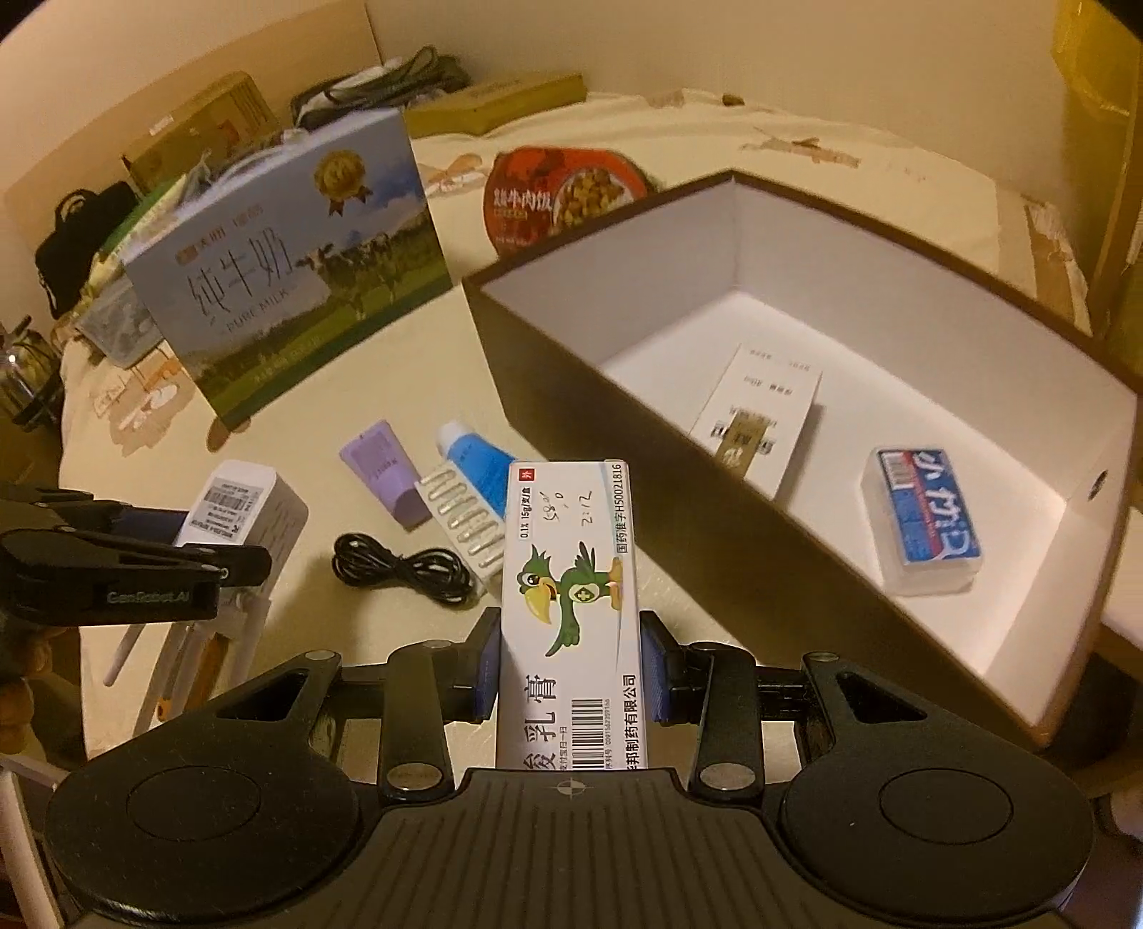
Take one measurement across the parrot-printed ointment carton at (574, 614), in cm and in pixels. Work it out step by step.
Physical span ≈ 3.3 cm
Endpoints: (501, 616), (637, 614)
Apparent span = √((637 - 501)² + (616 - 614)²) = 136 px
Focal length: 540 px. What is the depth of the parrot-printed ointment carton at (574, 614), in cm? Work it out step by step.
Distance from the camera = focal length × physical span / apparent span = 540 × 3.3 / 136 = 13.1 cm
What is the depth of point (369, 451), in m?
0.36
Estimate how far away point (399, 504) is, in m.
0.31
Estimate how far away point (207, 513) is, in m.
0.22
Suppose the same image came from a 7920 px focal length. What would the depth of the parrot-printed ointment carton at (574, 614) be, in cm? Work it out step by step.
Distance from the camera = focal length × physical span / apparent span = 7920 × 3.3 / 136 = 192.2 cm
